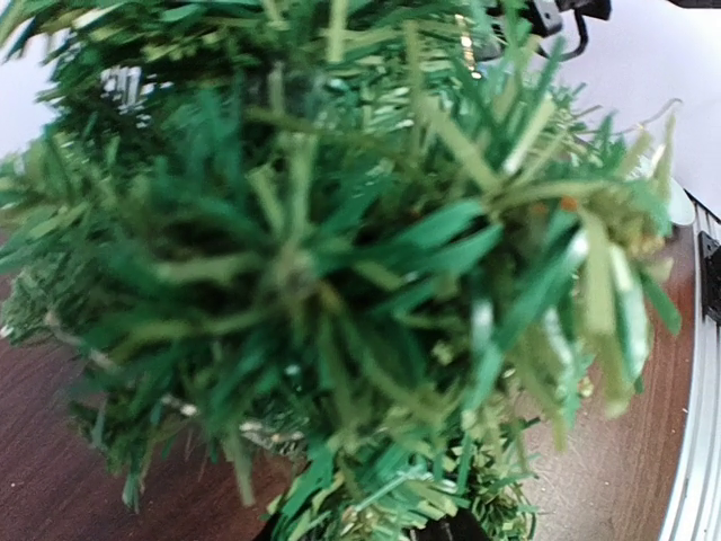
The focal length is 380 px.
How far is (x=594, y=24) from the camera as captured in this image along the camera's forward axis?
18.33 inches

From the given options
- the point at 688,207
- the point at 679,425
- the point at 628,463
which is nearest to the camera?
the point at 628,463

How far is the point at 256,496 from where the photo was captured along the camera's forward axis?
0.661 feet

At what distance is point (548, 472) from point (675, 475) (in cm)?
14.3

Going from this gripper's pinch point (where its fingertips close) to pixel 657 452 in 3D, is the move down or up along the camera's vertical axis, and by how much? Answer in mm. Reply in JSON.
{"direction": "down", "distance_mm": 94}

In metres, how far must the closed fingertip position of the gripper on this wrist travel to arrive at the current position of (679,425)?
0.343

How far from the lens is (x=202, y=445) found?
214 mm

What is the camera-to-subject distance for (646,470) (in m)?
0.231

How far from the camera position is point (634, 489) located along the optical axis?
22.2 cm

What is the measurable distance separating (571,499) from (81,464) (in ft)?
1.132

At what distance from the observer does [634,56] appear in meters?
0.456

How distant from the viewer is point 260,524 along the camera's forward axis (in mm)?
191

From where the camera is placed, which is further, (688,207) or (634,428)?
(688,207)

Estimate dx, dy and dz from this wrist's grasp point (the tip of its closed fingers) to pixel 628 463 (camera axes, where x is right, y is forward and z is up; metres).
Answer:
(0.207, 0.142, -0.094)

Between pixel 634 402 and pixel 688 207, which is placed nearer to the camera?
pixel 634 402

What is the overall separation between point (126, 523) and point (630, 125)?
0.842 meters

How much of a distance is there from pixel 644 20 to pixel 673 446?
62.5cm

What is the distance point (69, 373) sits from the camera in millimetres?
221

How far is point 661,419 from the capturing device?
0.260 metres

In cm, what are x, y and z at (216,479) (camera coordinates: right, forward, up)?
(-9.7, 20.3, -12.4)

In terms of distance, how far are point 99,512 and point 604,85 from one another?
2.784 feet

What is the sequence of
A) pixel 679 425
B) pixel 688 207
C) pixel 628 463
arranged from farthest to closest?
pixel 688 207 → pixel 679 425 → pixel 628 463

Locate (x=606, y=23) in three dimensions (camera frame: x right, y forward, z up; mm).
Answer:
(397, 450, 436)

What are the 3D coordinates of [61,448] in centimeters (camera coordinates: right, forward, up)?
(-21.8, 18.8, -11.7)

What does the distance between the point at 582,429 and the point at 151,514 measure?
12.37 inches

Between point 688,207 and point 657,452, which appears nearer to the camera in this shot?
point 657,452
